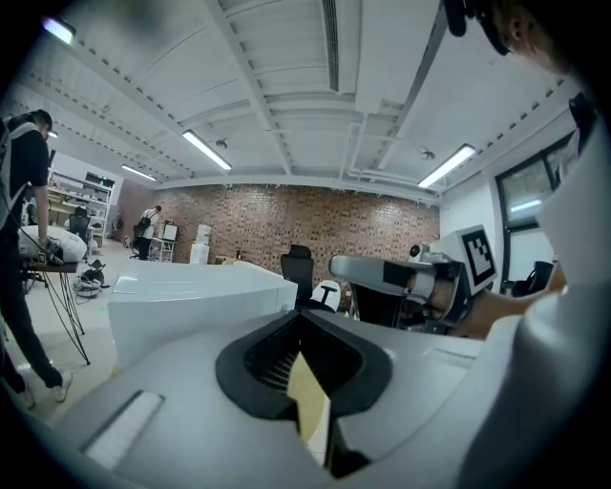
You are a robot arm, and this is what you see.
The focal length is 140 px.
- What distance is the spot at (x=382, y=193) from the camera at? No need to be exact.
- Approx. 2.7 m
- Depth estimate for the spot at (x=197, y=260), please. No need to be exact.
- Approx. 2.8 m
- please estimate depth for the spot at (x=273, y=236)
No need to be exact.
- Approx. 3.0 m
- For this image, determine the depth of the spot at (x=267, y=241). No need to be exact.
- Approx. 3.1 m
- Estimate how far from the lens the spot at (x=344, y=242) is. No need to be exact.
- Approx. 2.8 m
